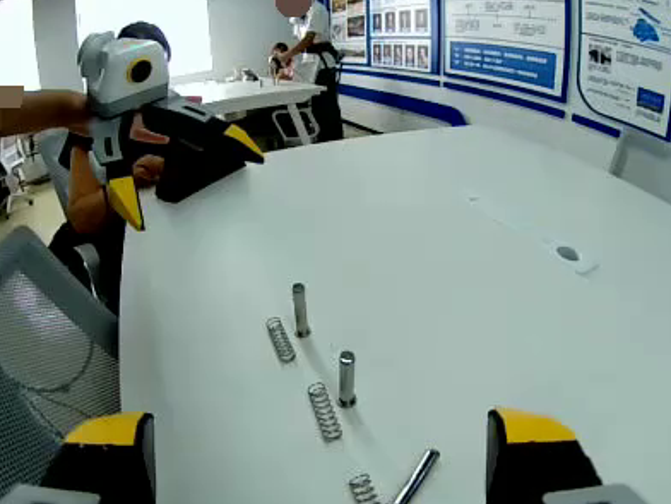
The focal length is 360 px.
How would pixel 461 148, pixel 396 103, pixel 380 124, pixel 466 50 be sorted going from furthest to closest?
pixel 380 124 > pixel 396 103 > pixel 466 50 > pixel 461 148

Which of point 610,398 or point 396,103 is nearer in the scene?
point 610,398

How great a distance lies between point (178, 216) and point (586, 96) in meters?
2.261

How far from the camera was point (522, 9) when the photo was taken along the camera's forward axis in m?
1.770

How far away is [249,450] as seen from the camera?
24.4cm

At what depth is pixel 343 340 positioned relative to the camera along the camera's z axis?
34.8cm

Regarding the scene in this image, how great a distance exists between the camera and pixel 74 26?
9.250ft

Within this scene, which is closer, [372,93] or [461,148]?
[461,148]

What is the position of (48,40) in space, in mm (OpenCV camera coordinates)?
(-3411, -2530, 2721)

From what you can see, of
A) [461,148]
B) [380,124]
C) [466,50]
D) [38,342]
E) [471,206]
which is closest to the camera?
[38,342]

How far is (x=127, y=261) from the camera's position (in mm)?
480

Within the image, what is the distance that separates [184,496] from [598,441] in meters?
0.337

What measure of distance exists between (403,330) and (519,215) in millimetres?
362

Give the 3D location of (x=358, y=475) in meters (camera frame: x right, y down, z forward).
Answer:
(0.018, 0.161, 0.225)

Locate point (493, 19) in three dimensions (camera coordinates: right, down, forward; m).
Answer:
(1.155, -1.650, 2.018)

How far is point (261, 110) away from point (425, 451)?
259.2cm

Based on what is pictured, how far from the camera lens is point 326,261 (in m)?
0.468

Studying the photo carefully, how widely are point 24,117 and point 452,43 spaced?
2983 mm

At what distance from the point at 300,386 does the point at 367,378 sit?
0.059 m

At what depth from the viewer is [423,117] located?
3122 mm

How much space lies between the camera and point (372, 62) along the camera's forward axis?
3517 mm

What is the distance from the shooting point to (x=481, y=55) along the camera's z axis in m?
2.264

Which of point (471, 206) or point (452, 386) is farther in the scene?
point (471, 206)
